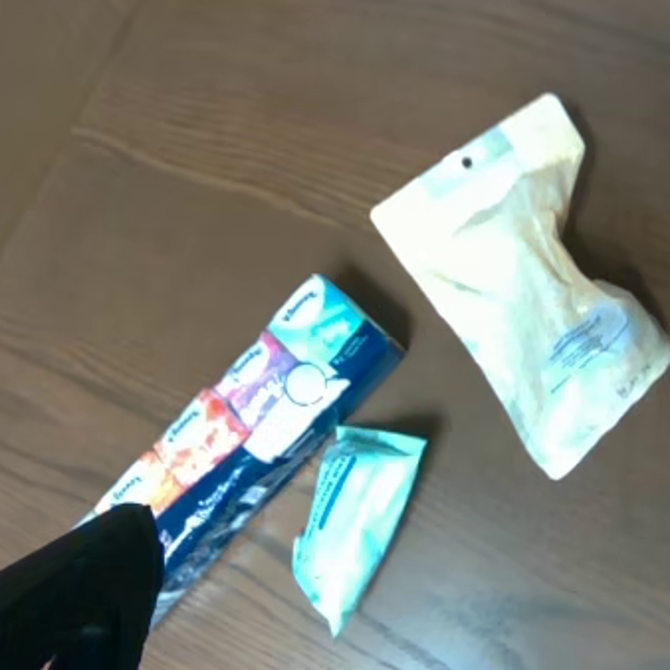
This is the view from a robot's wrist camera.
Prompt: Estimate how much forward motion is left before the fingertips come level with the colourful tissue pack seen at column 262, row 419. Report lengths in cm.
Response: 26.7 centimeters.

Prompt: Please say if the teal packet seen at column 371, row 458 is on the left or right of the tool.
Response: Left.

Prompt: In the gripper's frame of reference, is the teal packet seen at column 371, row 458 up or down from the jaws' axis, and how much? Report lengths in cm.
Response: 18.5 centimeters down.

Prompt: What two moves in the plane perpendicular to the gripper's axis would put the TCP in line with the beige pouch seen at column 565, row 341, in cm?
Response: 8.8 centimeters to the right / 11.9 centimeters down.

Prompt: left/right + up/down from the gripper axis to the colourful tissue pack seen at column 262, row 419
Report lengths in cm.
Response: 10.2 centimeters to the left / 16.8 centimeters down.

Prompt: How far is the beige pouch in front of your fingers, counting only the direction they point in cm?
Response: 28.0 centimeters.

